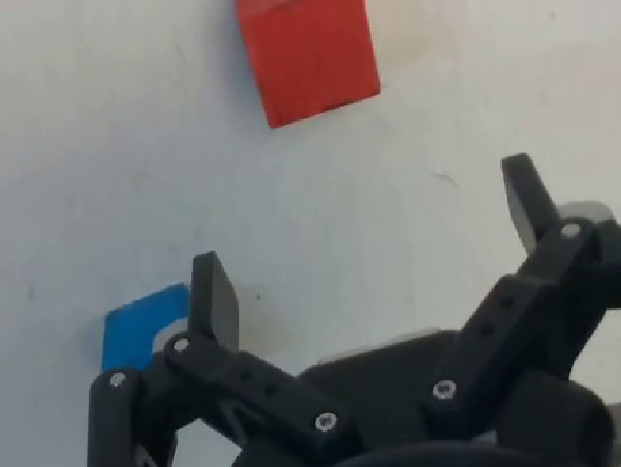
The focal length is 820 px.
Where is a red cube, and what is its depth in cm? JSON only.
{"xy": [309, 56], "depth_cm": 33.1}
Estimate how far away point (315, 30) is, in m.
0.325
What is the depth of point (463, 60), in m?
0.389
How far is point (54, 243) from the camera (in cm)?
43.5
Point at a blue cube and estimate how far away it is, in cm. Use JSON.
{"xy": [138, 325], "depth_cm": 44.3}
